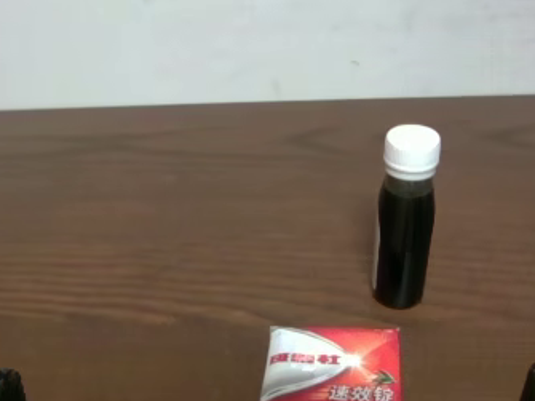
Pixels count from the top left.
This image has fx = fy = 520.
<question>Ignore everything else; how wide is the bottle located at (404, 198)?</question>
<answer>around 1.3 in</answer>
